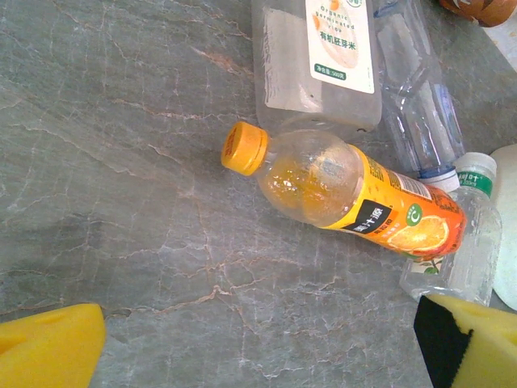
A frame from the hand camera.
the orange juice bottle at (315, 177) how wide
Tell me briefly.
Maybe 2.2 in.
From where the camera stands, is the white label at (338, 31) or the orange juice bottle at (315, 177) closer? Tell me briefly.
The orange juice bottle is closer to the camera.
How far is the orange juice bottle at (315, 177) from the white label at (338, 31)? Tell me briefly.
About 4.4 in, straight-line.
